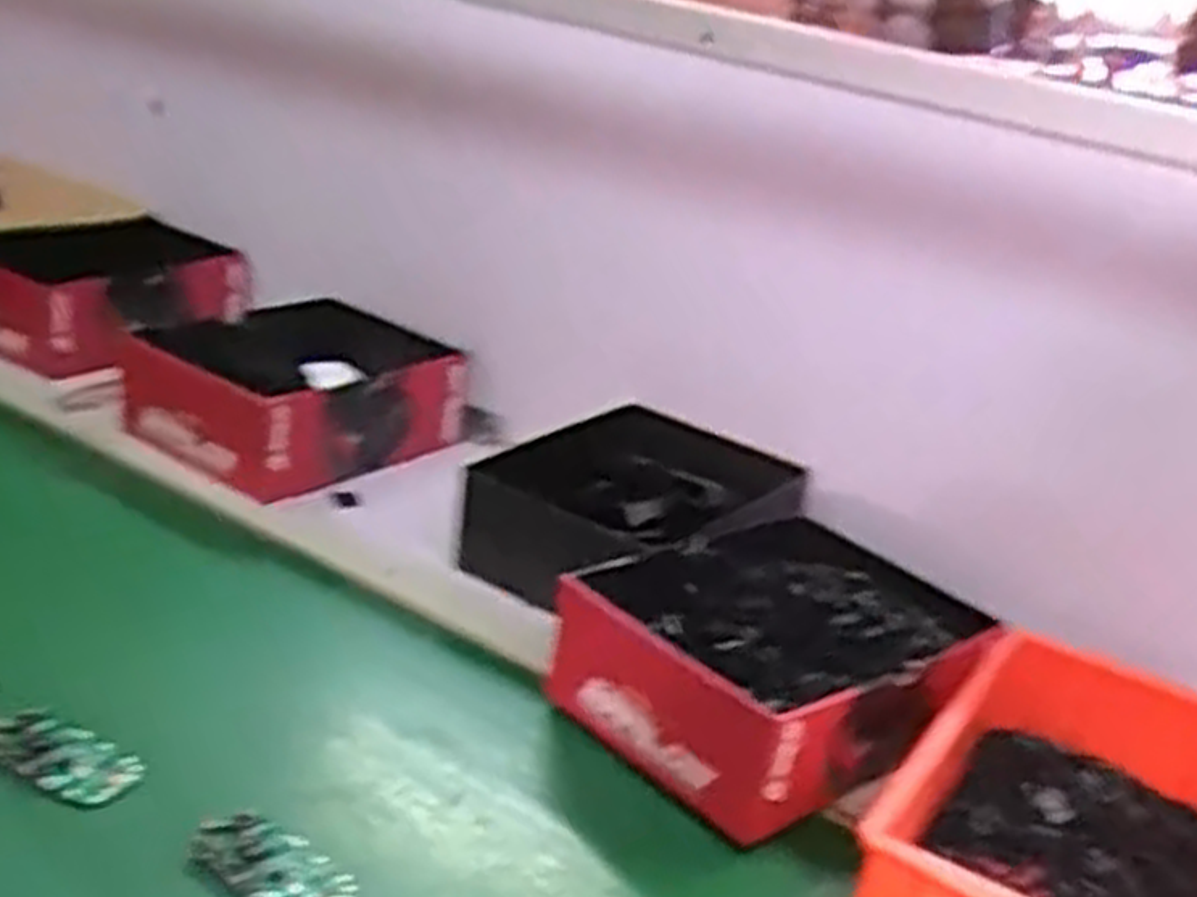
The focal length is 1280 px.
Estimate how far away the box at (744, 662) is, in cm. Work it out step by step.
Opposite edges: (607, 564), (886, 774)
True span ~ 22.7 cm
Apparent span = sqrt((886 - 607)**2 + (774 - 564)**2) = 349 px
Depth = focal length * true span / apparent span = 1280 * 22.7 / 349 = 83.3 cm
